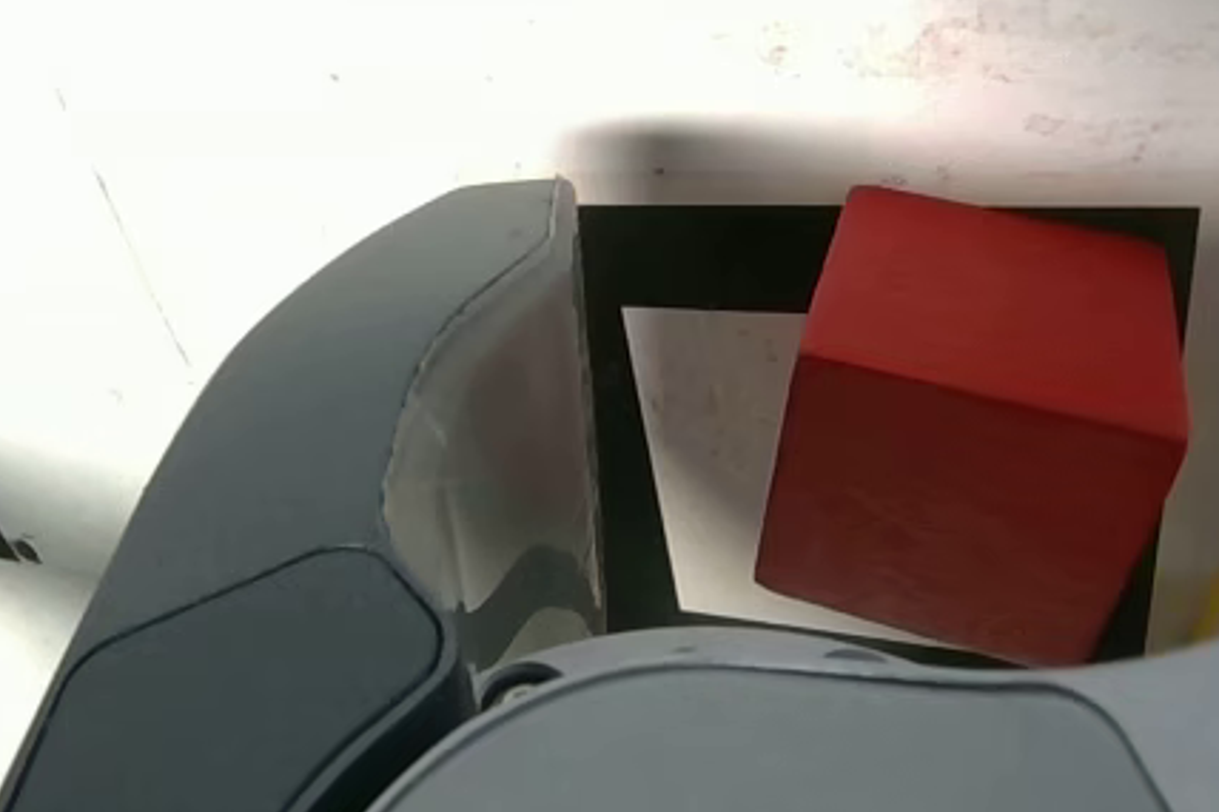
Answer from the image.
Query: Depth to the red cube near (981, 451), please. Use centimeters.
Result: 11.7 cm
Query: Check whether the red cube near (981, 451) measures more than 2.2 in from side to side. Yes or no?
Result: no
